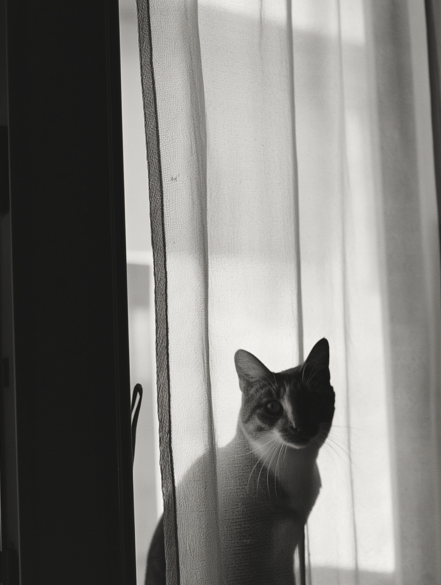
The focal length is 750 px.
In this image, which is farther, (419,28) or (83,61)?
(419,28)

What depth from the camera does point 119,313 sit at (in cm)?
100

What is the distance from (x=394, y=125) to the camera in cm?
124

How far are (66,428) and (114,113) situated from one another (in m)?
0.43

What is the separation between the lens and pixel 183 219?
0.93 m

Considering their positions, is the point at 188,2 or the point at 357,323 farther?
the point at 357,323

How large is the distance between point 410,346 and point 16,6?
0.77 meters

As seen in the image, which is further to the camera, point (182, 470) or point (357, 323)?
point (357, 323)

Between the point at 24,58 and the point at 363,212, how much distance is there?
55cm

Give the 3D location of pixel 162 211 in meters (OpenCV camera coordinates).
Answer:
(-0.07, -0.10, 0.92)

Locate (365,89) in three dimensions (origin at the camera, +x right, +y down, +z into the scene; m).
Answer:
(0.23, -0.33, 1.21)

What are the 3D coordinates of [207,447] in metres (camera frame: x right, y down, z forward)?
(-0.02, 0.19, 0.92)

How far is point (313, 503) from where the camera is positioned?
3.46 feet

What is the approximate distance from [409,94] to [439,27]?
0.16 meters

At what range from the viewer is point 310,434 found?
1.10 meters

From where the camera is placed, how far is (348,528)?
1.10 m

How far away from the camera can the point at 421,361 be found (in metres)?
1.23

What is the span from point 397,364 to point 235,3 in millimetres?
597

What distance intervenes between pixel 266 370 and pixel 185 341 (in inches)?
5.8

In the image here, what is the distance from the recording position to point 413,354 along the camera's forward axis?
1218 millimetres

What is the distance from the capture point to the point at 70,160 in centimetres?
98
